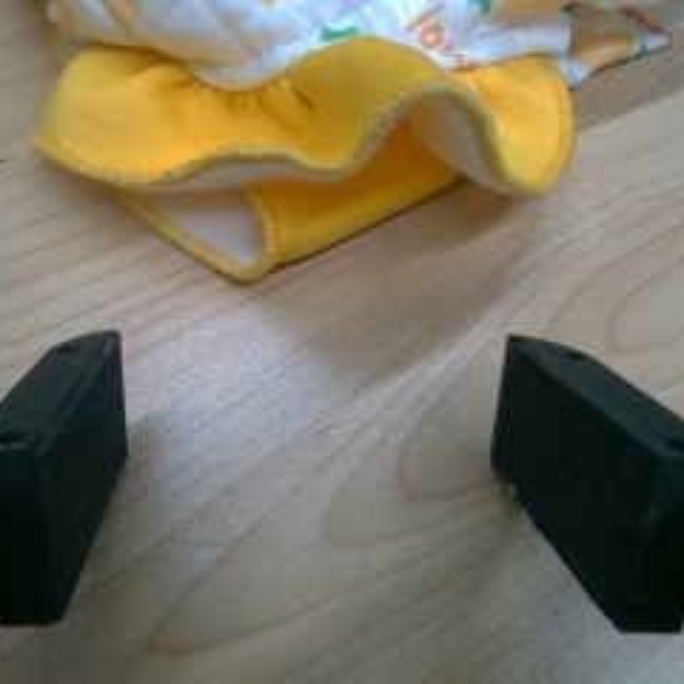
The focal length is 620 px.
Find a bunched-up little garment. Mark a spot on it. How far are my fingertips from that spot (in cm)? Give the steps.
Where the fingertips would meet: pixel (304, 383), depth ≈ 11.4 cm
Bunched-up little garment: pixel (275, 118), depth ≈ 12.4 cm
Ahead = object depth − fingertip depth = 12.4 − 11.4 = 1.0 cm
Right of the fingertips ≈ -0.5 cm
Down from the fingertips ≈ -5.3 cm
Straight-line distance = √(ahead² + right² + down²) = √(1.0² + (-0.5)² + (-5.3)²) = 5.4 cm
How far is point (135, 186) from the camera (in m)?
0.115
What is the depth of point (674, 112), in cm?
14.9
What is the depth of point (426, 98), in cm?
9.4
